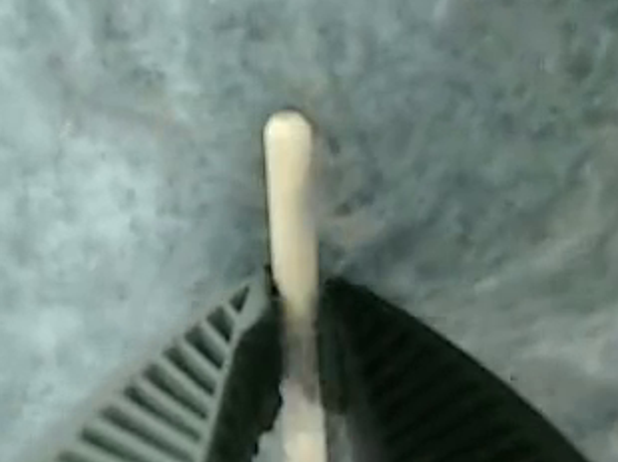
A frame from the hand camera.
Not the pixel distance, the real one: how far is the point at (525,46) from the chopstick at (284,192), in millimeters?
35 mm.

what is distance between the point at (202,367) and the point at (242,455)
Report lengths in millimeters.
11 mm.

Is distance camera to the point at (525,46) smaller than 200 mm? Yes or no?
Yes.

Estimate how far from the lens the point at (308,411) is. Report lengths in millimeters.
126 mm.

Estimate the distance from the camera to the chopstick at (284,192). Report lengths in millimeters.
114 mm.

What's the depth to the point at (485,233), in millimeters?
117 mm.

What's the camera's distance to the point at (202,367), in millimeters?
107 mm.

